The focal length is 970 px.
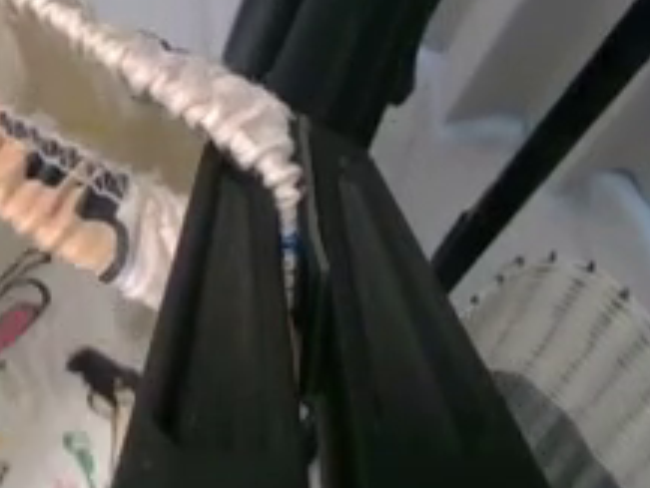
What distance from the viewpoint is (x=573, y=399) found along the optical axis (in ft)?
2.905

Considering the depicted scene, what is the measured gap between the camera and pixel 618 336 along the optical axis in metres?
0.824

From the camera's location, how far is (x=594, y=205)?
1451 mm

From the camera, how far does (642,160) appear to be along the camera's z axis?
4.570 feet
